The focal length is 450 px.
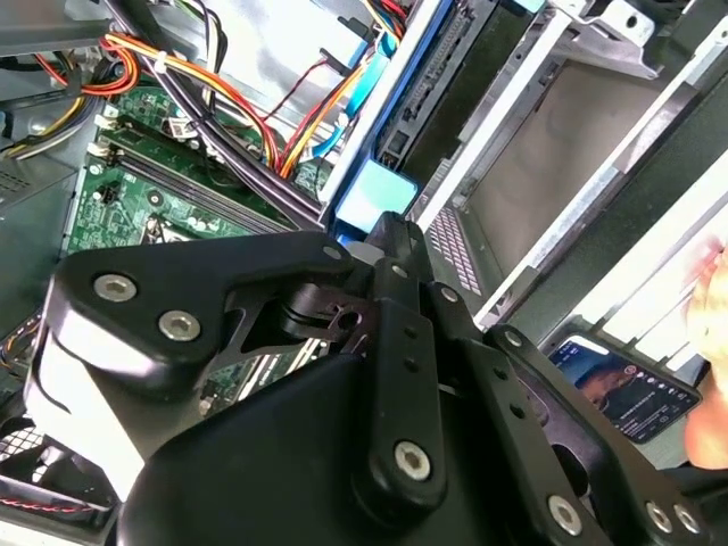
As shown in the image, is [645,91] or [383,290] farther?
[645,91]

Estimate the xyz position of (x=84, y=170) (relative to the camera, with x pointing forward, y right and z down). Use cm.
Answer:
(32.6, -20.4, -7.4)

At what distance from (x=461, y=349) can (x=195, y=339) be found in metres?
0.058

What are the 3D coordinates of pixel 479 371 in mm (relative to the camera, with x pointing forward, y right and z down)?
(93, 24, 21)

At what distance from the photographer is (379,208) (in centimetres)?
17.3

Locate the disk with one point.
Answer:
(369, 187)

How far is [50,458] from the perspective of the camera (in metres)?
0.296

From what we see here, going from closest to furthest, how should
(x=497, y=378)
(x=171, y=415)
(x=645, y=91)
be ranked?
(x=171, y=415)
(x=497, y=378)
(x=645, y=91)

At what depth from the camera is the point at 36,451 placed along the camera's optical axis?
11.72 inches

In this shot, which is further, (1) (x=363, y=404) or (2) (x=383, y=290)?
(2) (x=383, y=290)

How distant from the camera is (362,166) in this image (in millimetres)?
168

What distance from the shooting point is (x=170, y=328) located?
70mm

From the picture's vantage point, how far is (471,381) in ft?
0.306

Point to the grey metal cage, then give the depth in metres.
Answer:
[546,149], 0.248 metres

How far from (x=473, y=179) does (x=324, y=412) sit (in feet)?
0.912

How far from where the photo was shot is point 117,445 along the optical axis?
6.6cm

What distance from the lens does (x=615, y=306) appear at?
37.8cm

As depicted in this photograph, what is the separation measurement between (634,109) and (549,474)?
16.3 cm

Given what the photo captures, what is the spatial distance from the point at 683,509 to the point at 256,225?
0.284 meters
